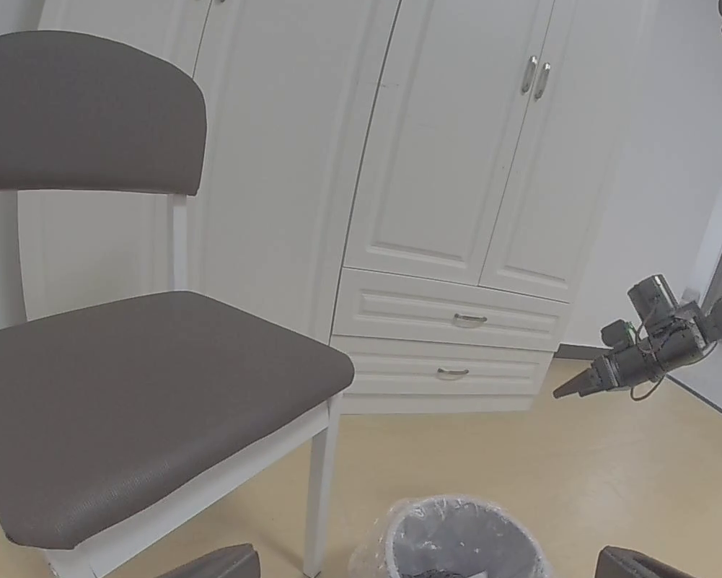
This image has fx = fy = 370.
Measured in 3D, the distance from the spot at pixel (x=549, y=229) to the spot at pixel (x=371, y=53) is 0.692m.
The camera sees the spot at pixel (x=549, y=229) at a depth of 1.050m.
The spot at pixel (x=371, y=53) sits 0.819m from the camera.
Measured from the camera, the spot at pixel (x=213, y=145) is 0.810m away.
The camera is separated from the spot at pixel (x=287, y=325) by 0.970m.
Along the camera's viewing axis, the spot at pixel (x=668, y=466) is 0.985m out.
